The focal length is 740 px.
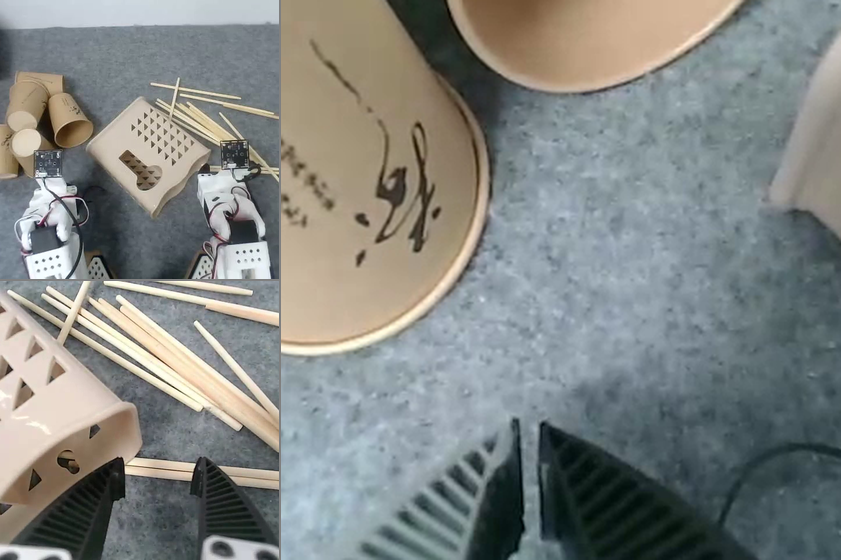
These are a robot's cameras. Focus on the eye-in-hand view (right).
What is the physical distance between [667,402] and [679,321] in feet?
0.060

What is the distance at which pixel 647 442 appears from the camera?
0.502ft

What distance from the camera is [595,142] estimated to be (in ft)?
0.573

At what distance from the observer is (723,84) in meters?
0.175

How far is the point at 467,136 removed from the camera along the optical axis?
166 millimetres

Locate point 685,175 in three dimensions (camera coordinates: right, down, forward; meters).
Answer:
(0.029, -0.024, 0.170)

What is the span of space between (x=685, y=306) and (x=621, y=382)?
0.022m

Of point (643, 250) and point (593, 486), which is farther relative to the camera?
point (643, 250)

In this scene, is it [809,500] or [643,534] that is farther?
[809,500]

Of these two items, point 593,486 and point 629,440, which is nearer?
point 593,486

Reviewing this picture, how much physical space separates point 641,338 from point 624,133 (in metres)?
0.050

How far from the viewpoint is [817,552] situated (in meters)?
0.142

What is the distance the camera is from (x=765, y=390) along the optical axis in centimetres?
15.3

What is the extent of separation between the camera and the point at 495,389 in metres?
0.160

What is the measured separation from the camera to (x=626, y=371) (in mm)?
158

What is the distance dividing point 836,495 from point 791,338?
3.3cm

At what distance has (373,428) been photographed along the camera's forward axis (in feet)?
0.529

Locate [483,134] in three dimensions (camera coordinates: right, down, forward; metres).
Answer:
(-0.018, -0.034, 0.176)

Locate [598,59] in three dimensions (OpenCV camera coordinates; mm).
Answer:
(9, -52, 178)

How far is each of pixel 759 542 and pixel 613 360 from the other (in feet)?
0.156

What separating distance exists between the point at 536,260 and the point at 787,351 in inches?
2.32
